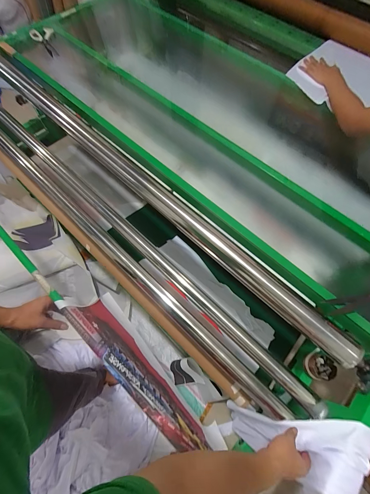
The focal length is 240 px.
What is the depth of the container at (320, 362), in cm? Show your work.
Endpoints: (307, 354), (333, 379)
Actual span ≈ 12.8 cm
Apparent span = √((333 - 307)² + (379 - 354)²) = 36 px
Depth = focal length · actual span / apparent span = 240 · 12.8 / 36 = 85.3 cm
